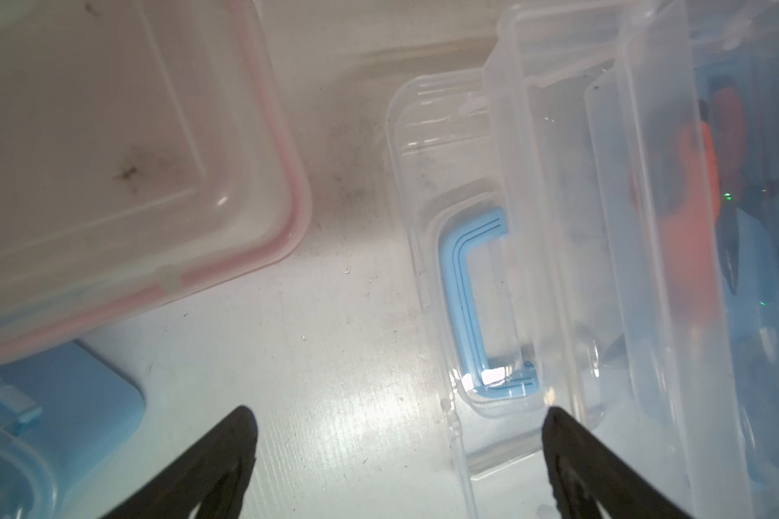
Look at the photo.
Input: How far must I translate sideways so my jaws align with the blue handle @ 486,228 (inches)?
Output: 3 in right
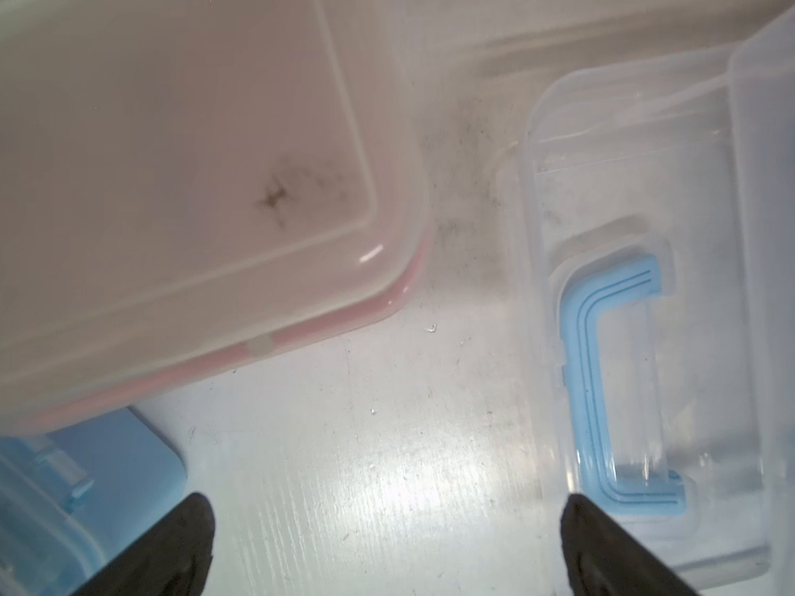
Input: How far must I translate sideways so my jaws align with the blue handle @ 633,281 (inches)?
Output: 5 in right
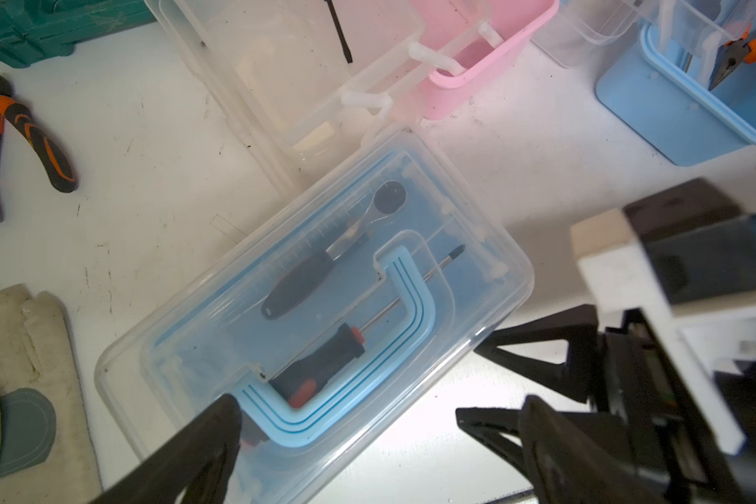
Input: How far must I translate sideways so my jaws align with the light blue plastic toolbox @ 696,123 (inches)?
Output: 12 in right
